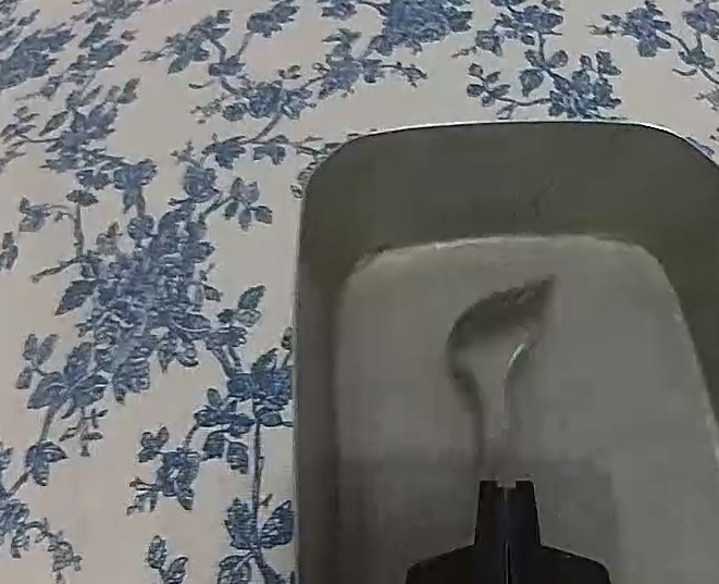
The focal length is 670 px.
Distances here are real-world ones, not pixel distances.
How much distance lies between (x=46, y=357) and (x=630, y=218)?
21.3cm

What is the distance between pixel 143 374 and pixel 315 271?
7.5 centimetres

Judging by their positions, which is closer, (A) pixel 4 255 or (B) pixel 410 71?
(A) pixel 4 255

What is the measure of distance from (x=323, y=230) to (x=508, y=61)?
0.501 ft

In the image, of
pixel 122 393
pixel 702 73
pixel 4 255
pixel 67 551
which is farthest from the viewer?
pixel 702 73

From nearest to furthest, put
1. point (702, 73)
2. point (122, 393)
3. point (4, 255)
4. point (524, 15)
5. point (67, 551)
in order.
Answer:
point (67, 551), point (122, 393), point (4, 255), point (702, 73), point (524, 15)

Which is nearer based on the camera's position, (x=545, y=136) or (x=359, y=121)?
(x=545, y=136)

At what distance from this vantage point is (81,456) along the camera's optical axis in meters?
0.204

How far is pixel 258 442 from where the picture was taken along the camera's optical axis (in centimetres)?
20.0

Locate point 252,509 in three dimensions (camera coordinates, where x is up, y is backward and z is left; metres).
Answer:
(-0.063, -0.189, 0.033)

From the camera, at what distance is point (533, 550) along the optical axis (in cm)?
9.3

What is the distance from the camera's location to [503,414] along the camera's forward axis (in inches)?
7.60

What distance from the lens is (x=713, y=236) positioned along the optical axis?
0.593ft

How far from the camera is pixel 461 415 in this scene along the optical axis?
0.195 meters

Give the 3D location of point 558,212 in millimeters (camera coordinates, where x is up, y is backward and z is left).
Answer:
(27, -218, -66)

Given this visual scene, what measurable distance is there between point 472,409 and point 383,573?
0.056 m

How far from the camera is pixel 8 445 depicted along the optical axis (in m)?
0.210

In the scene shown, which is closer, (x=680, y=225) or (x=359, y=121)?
(x=680, y=225)

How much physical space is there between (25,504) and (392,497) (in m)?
0.125

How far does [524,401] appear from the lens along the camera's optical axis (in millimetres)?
194

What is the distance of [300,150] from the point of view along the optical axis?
26.8 cm

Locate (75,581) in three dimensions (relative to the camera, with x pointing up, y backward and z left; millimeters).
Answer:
(-85, -180, 92)

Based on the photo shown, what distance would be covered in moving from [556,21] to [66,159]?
24.6 cm
